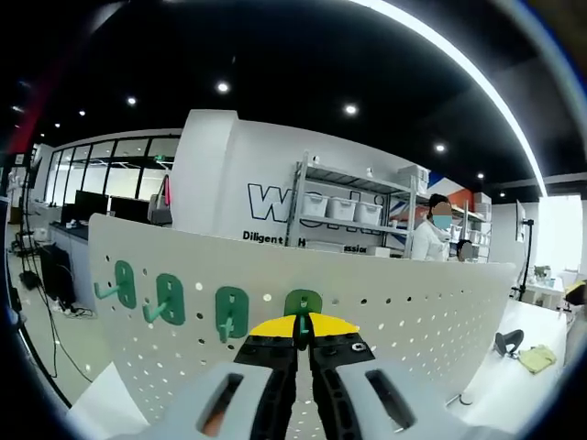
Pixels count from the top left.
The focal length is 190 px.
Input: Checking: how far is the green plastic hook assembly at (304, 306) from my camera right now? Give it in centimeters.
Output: 11.9 centimeters, roughly.
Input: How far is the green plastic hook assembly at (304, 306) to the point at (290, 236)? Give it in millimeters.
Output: Straight line: 2455 millimeters.
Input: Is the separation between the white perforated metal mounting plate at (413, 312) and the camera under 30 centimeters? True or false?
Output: True
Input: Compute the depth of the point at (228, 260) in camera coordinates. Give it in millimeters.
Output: I'd say 127 millimeters.
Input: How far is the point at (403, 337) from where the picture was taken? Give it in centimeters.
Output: It's about 15.2 centimeters away.
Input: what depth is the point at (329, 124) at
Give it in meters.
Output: Its depth is about 2.613 meters.
